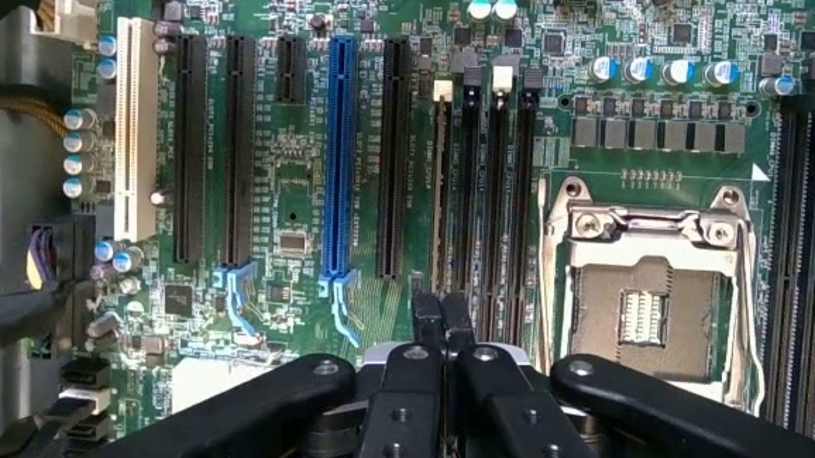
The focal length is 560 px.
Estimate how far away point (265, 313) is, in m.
0.22
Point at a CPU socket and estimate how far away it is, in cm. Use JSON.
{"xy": [649, 316], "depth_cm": 20.4}
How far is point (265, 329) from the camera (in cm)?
22.3
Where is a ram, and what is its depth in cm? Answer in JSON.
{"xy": [440, 195], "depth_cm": 20.9}
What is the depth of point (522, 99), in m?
0.20
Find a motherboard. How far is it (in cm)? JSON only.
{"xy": [298, 203], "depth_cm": 21.9}
